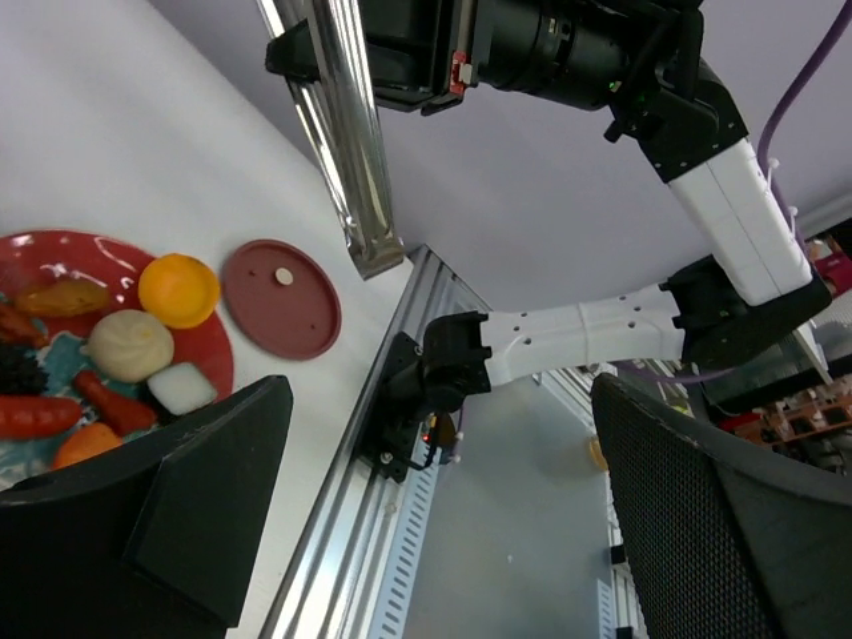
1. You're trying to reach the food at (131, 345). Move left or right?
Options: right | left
left
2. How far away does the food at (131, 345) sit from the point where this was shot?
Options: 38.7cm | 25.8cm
38.7cm
